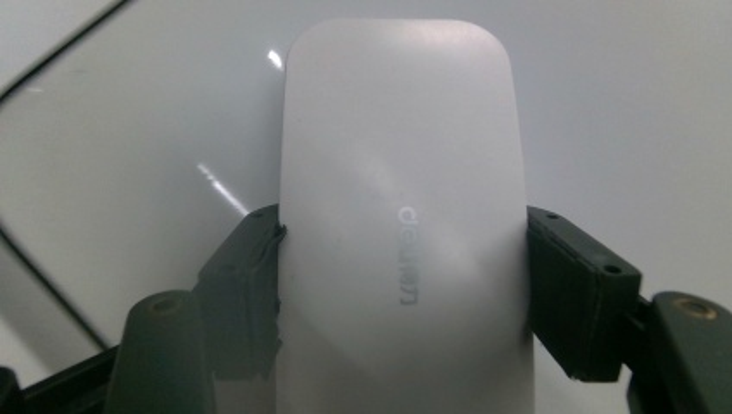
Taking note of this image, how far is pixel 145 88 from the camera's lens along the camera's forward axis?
120 millimetres

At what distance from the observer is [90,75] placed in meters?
0.119

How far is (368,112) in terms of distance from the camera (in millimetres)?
90

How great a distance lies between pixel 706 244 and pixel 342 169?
0.151 metres

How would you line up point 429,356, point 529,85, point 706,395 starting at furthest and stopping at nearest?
point 529,85
point 429,356
point 706,395

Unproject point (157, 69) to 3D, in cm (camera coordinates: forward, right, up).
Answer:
(12.1, -6.7, 4.4)

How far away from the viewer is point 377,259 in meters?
0.083

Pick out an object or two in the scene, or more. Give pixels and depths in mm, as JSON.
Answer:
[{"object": "white eraser", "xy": [401, 226], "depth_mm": 85}]

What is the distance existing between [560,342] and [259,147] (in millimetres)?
98

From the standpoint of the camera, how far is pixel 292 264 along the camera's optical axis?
3.29 inches

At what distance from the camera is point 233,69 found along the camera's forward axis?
0.124 m

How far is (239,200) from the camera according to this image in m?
0.117

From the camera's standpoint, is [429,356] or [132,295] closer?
[429,356]

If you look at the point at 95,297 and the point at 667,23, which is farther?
the point at 667,23

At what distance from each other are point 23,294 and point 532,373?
16.2 centimetres

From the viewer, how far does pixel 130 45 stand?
12.1 centimetres

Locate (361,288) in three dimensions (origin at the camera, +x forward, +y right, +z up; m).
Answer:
(0.083, -0.001, -0.018)
